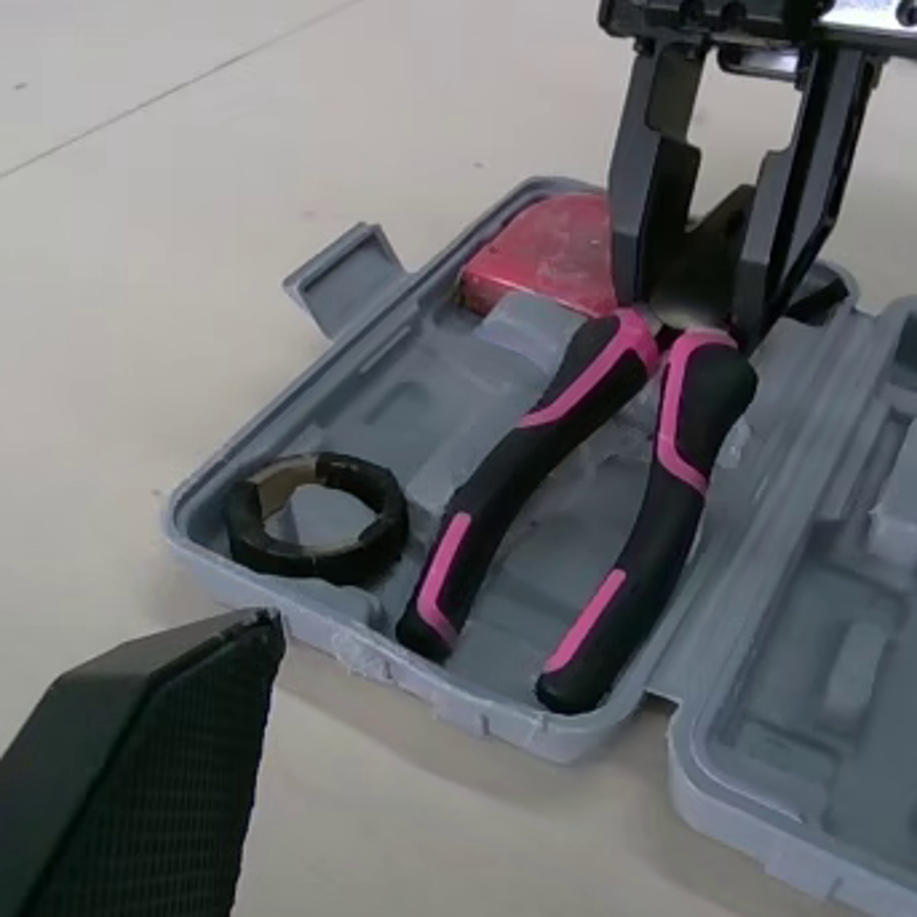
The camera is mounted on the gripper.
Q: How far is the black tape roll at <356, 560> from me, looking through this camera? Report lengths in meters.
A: Roughly 0.246 m.
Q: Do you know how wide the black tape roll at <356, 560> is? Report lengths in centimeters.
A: Roughly 4.4 cm.
